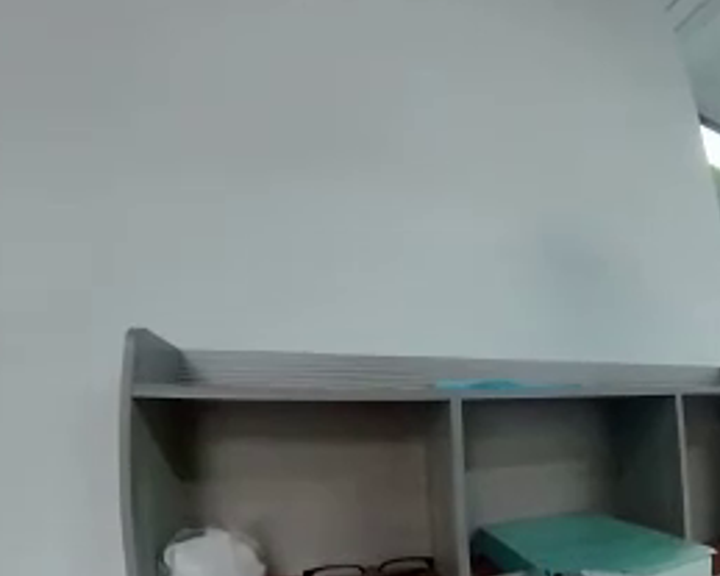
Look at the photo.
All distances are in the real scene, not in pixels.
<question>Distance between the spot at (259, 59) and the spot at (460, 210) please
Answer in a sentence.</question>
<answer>They're about 0.392 metres apart.</answer>
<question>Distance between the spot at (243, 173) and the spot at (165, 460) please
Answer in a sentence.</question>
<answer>They're about 0.365 metres apart.</answer>
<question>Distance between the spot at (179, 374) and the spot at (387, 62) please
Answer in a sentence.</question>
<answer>They're about 0.550 metres apart.</answer>
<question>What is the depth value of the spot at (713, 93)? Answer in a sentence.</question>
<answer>It's 1.582 metres away.</answer>
